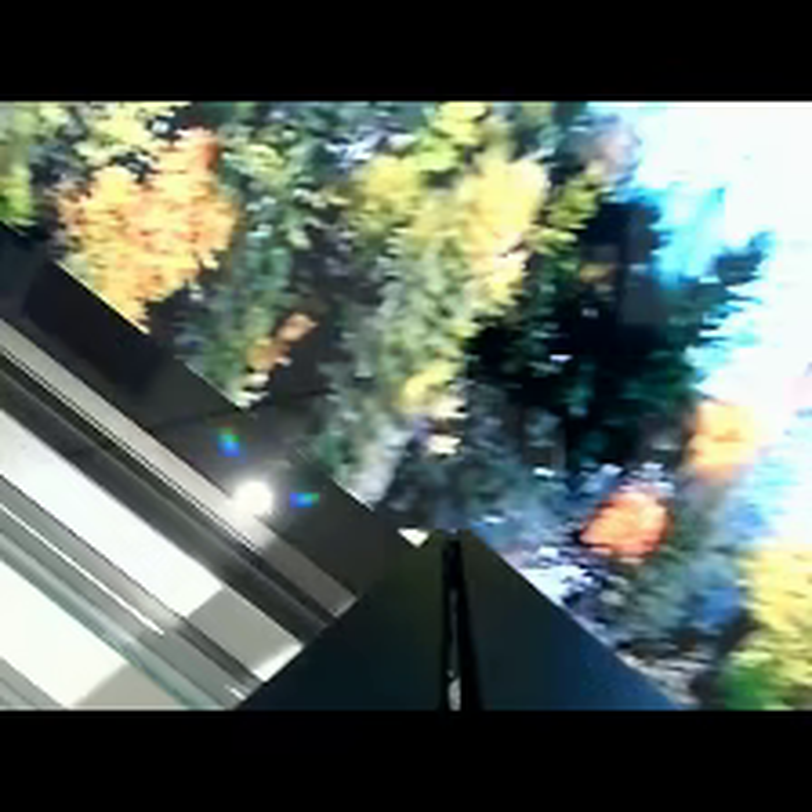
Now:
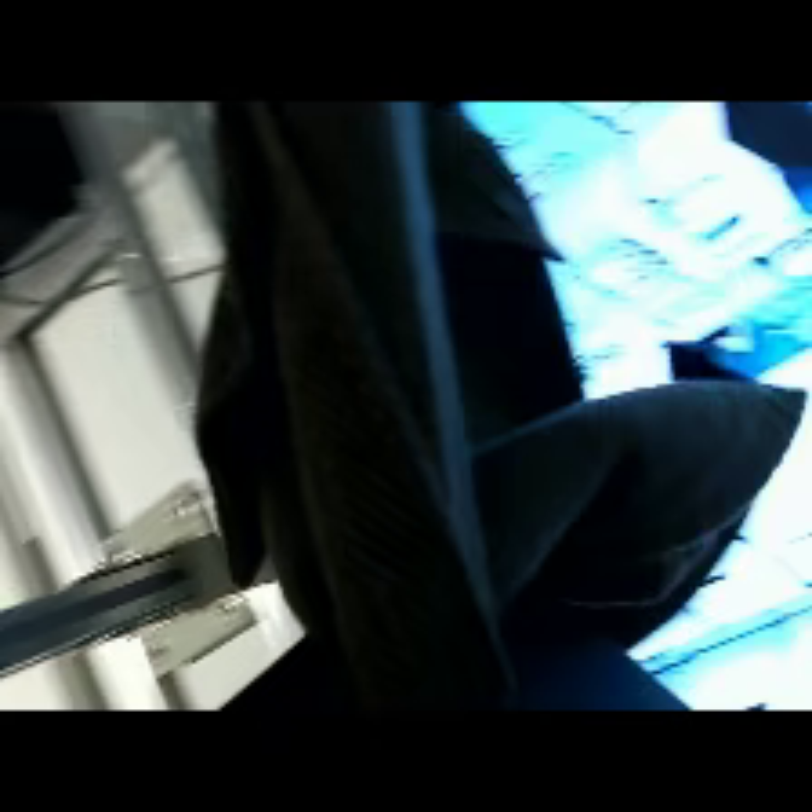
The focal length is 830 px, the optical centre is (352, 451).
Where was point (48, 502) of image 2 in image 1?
out of view
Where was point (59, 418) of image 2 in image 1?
out of view
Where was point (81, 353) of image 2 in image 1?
out of view
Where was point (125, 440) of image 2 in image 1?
out of view
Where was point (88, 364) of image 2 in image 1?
out of view
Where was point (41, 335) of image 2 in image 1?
out of view
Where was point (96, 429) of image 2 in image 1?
out of view
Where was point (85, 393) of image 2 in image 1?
out of view
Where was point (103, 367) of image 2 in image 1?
out of view
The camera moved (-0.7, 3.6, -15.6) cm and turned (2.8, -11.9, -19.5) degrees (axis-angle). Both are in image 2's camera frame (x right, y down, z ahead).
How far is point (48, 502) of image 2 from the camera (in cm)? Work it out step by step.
Match in image 1: out of view, so can't triangulate
Estimated depth ≈ 61.4 cm
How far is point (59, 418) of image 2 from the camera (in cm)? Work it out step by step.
Match in image 1: out of view, so can't triangulate
Estimated depth ≈ 60.4 cm
